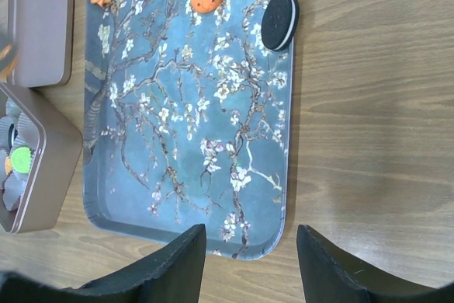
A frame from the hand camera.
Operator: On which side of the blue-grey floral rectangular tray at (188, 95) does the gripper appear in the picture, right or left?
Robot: Right.
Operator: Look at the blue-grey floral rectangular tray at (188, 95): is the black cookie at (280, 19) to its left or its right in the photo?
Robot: Right.
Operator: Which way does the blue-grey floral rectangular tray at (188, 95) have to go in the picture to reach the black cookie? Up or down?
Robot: Up.
